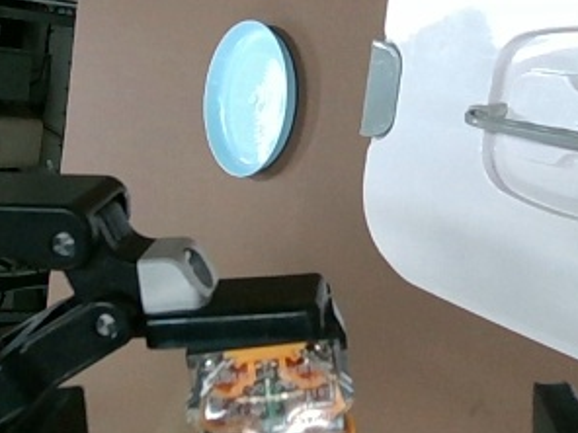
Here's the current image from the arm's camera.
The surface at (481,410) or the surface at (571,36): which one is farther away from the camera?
the surface at (481,410)
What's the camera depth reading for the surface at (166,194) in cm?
111.5 cm
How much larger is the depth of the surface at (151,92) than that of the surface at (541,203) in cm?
75.3 cm
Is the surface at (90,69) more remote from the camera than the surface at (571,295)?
yep
